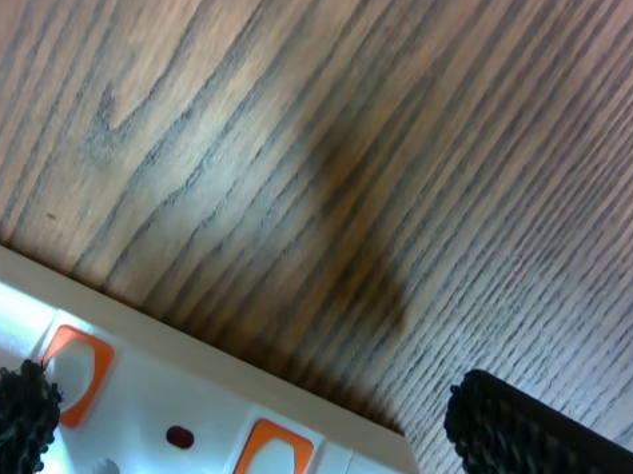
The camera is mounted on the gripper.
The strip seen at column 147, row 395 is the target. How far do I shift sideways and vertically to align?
Approximately 2.8 cm to the left and 0.9 cm down.
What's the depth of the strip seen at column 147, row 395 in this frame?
I'd say 10.5 cm.
